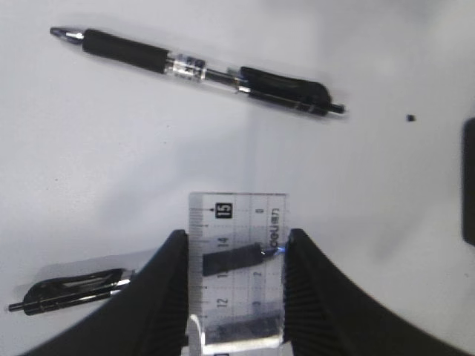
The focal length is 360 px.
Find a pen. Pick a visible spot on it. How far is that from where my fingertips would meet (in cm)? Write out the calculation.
Where the fingertips would meet: pixel (235, 240), depth: about 12.1 cm
Pen: pixel (307, 96), depth: about 18.3 cm
Forward = object depth - fingertip depth = 18.3 - 12.1 = 6.2 cm
Right of the fingertips: about 3.6 cm
Down from the fingertips: about -5.9 cm
Distance = sqrt(forward^2 + right^2 + down^2) = sqrt(6.2^2 + 3.6^2 + (-5.9)^2) = 9.3 cm
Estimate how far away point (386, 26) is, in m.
0.191
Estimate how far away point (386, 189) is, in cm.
20.5
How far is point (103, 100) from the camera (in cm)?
18.2
